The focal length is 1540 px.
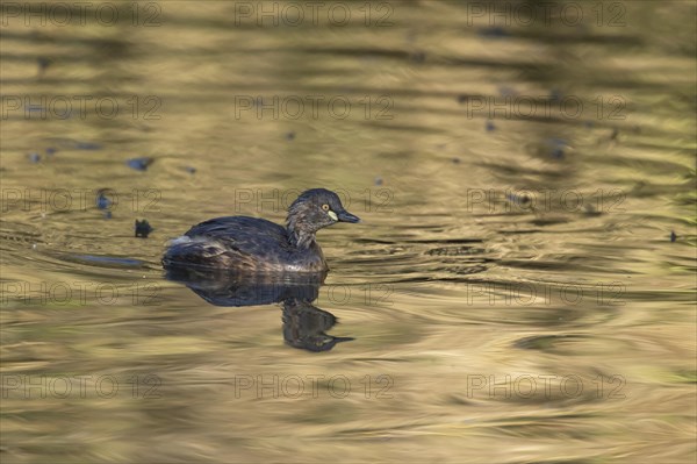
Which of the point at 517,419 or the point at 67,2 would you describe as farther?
the point at 67,2

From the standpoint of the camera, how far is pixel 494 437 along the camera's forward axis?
9.33 meters

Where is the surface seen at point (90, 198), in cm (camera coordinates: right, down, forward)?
(-243, -32, 1447)

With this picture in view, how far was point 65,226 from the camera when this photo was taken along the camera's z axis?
13.7 metres

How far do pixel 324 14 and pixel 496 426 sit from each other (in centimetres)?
1469

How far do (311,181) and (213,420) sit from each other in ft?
20.4

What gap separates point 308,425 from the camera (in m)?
9.39

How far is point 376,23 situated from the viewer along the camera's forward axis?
77.0 feet

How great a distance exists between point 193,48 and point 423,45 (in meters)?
3.38

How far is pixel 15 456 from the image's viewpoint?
340 inches

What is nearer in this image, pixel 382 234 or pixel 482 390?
pixel 482 390

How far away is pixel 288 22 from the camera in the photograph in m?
22.7

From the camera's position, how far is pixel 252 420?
9.44m

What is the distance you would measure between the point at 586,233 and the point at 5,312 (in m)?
5.49

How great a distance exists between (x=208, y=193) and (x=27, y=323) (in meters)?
4.07

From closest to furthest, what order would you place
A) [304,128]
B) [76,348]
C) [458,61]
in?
[76,348]
[304,128]
[458,61]

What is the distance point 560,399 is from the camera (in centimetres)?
1008

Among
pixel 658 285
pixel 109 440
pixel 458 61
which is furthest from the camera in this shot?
pixel 458 61

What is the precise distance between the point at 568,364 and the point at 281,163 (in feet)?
20.0

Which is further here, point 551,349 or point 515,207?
point 515,207

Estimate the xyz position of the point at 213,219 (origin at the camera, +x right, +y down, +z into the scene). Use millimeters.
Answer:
(-1154, -109, 13117)

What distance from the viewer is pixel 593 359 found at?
425 inches

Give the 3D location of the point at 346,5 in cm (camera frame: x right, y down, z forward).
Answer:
(-3, -360, 2444)
